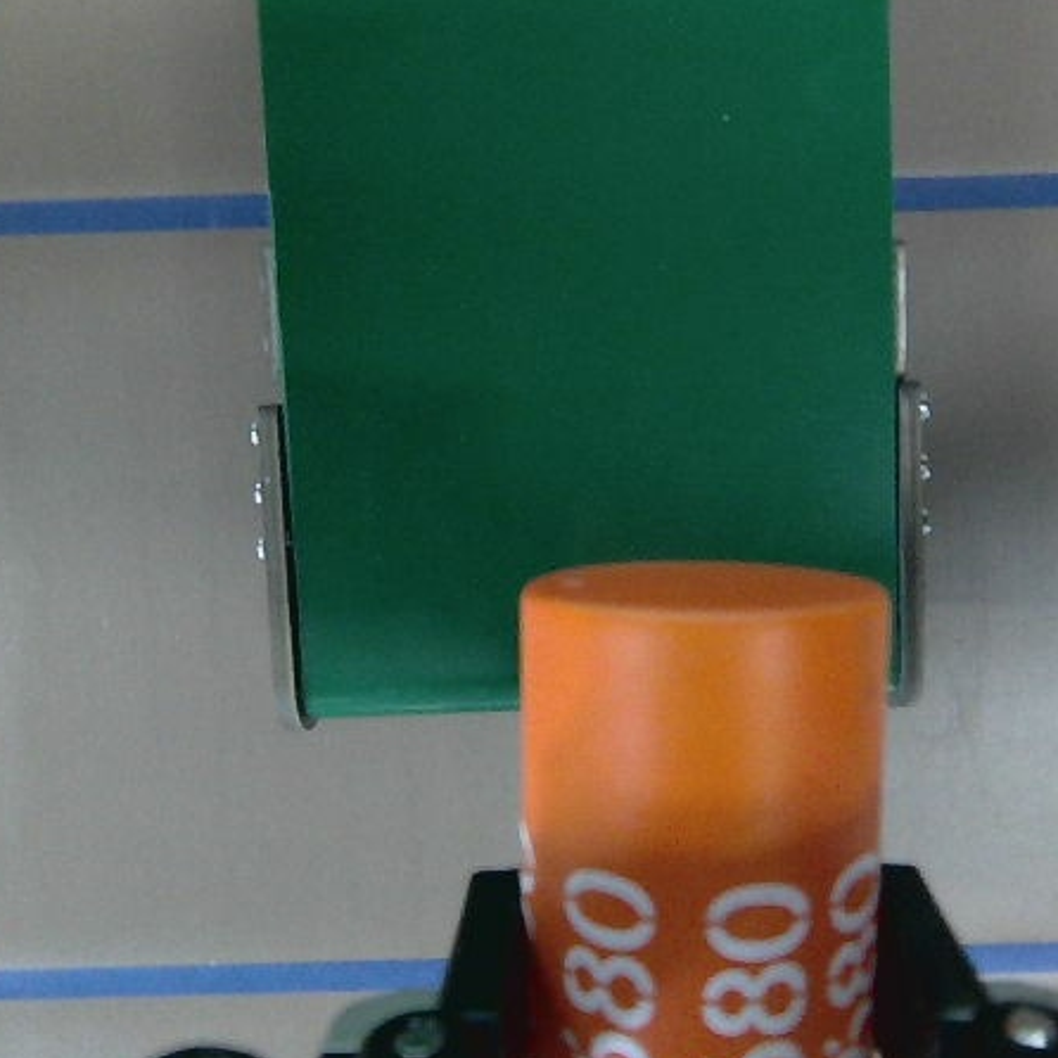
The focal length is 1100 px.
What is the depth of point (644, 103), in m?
0.237
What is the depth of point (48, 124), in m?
0.326
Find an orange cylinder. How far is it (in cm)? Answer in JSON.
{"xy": [703, 698], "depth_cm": 12.2}
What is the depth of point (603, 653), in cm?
12.5
